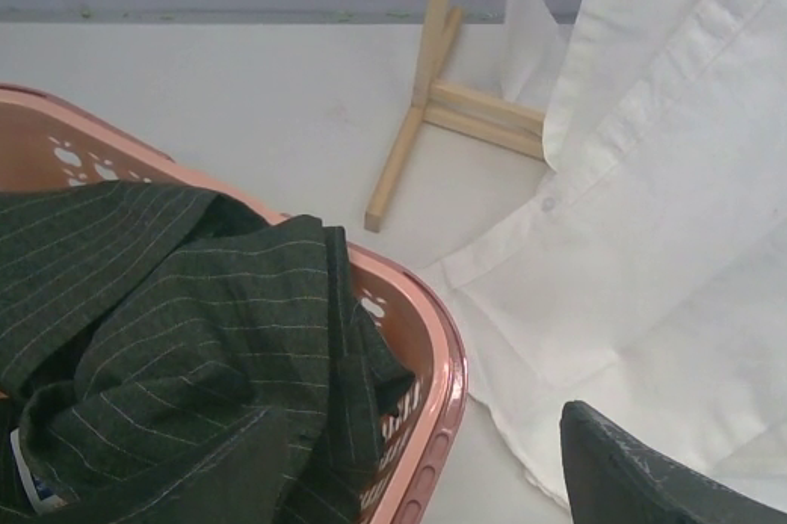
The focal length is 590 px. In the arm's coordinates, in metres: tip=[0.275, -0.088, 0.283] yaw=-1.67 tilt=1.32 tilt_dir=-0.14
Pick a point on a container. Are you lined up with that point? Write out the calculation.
Container: pixel (29, 141)
Where the gripper would land if it went straight down: (389, 489)
Error right in the image ≈ -0.185 m
Error up in the image ≈ 0.165 m
Image right, in the arm's axes = (cos(yaw), sin(yaw)) = (cos(-1.67), sin(-1.67)) = (-0.099, -0.995)
Image up, in the arm's axes = (-sin(yaw), cos(yaw)) = (0.995, -0.099)
Move = error right · image right + error up · image up = -0.185 · (-0.099, -0.995) + 0.165 · (0.995, -0.099) = (0.182, 0.168) m
Goal = tip + move = (0.275, -0.088) + (0.182, 0.168) = (0.457, 0.080) m
Distance to move = √(0.182² + 0.168²) = 0.248 m
Lined up (within 0.02 m)? 0.248 ≥ 0.02, so no
